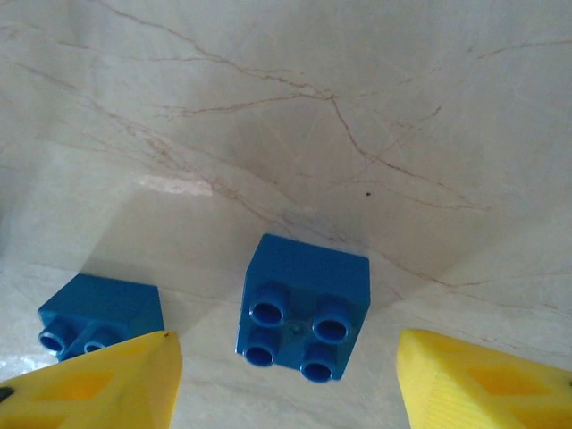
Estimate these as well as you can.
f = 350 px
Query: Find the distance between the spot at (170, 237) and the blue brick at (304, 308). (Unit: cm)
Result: 4.9 centimetres
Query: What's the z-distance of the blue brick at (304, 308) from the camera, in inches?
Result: 3.5 inches
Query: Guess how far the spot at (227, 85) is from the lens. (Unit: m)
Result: 0.084 metres
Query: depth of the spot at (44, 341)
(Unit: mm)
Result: 109 millimetres
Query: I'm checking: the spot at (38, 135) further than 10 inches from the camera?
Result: no
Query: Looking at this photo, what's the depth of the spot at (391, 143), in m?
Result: 0.083 metres
